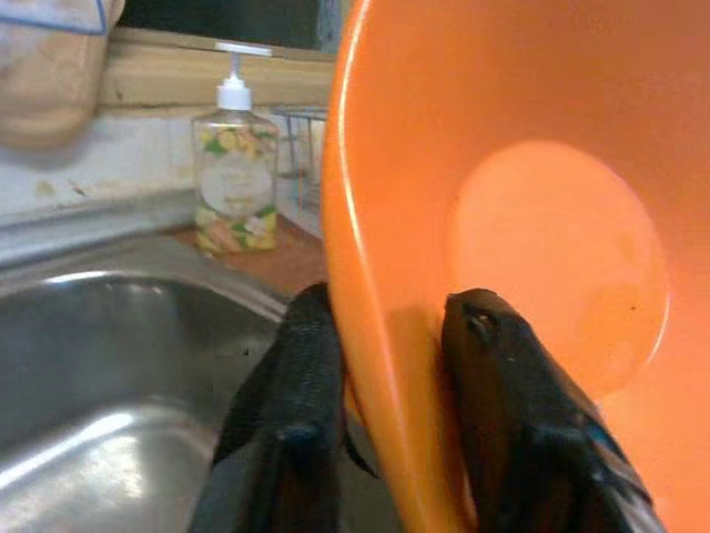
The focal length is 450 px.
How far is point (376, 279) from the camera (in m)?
0.07
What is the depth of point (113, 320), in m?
0.37
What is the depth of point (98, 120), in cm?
41.6
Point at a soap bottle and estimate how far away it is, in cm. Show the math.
Position in the image: (235, 141)
Endpoints: (235, 44), (235, 251)
Size in the image = 251 - 44 = 207 px
Actual size ≈ 18.1 cm
Distance from the camera = focal length × actual size / size in the image = 450 × 18.1 / 207 = 39.3 cm
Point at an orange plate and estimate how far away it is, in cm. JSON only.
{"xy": [518, 144], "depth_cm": 13.6}
